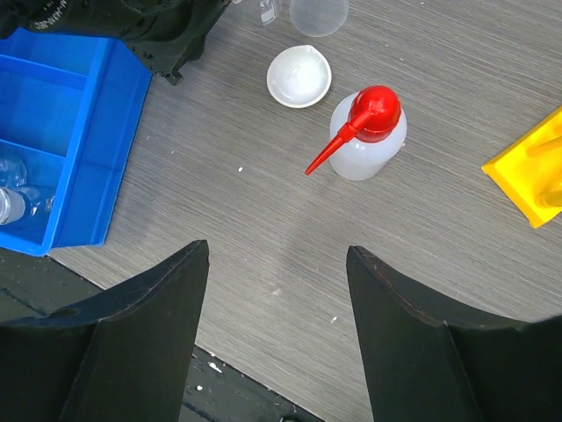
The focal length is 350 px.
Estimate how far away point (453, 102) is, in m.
0.351
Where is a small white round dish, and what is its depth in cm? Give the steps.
Position in the image: (299, 74)
Opposite edges: (276, 100), (321, 54)
Size in the image = sqrt((321 - 276)**2 + (100 - 54)**2) = 64 px
Actual size ~ 6.5 cm
Depth = focal length * actual size / size in the image = 350 * 6.5 / 64 = 35.5 cm
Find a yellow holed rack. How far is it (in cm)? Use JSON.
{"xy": [525, 170], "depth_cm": 32.5}
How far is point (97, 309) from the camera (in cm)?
7.6
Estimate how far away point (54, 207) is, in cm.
30.4
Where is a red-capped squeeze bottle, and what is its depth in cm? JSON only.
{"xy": [367, 125], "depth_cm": 22.2}
